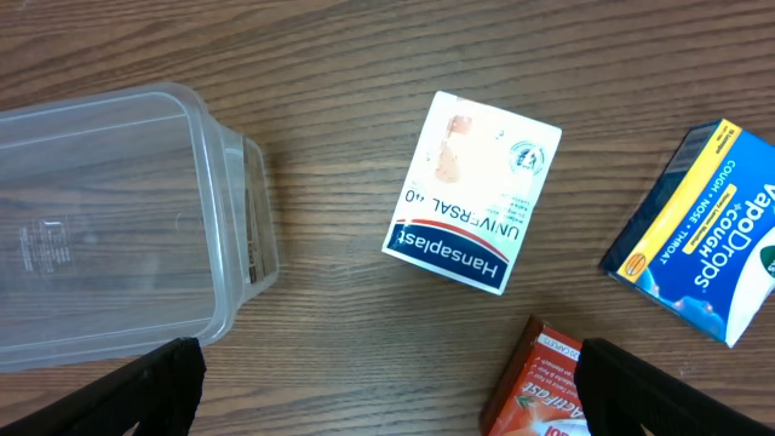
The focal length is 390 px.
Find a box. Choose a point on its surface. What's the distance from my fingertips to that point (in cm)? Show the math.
Where the fingertips would meet: at (383, 360), depth ≈ 9.5 cm
Box: at (486, 149), depth ≈ 23.9 cm
Ahead = object depth − fingertip depth = 23.9 − 9.5 = 14.4 cm
Right of the fingertips ≈ 6.2 cm
Down from the fingertips ≈ -7.6 cm
Straight-line distance = √(ahead² + right² + down²) = √(14.4² + 6.2² + (-7.6)²) = 17.4 cm
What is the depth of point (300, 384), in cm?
29.3
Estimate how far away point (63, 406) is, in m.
0.062
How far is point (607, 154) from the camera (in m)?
0.265
